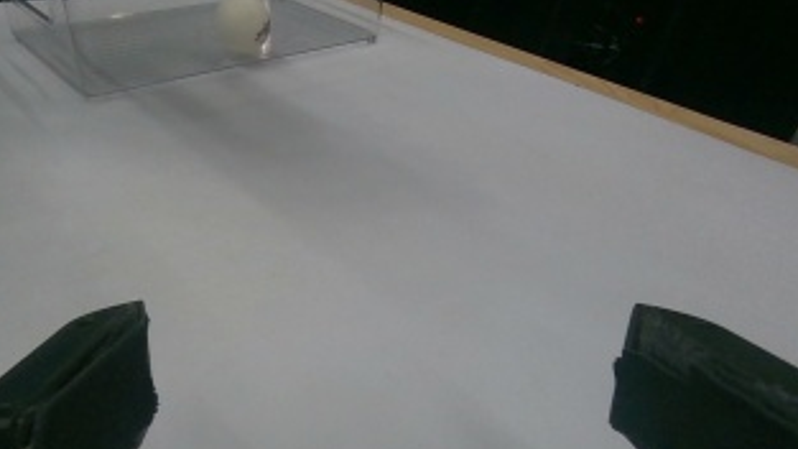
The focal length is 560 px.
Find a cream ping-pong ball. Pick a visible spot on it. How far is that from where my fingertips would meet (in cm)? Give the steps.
Where the fingertips would meet: pixel (368, 343), depth ≈ 11.2 cm
Cream ping-pong ball: pixel (238, 34), depth ≈ 38.8 cm
Ahead = object depth - fingertip depth = 38.8 - 11.2 = 27.6 cm
Right of the fingertips ≈ -6.9 cm
Down from the fingertips ≈ -19.7 cm
Total distance = √(ahead² + right² + down²) = √(27.6² + (-6.9)² + (-19.7)²) = 34.6 cm
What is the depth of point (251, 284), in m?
0.220
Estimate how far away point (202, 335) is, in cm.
19.8
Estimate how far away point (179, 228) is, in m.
0.246
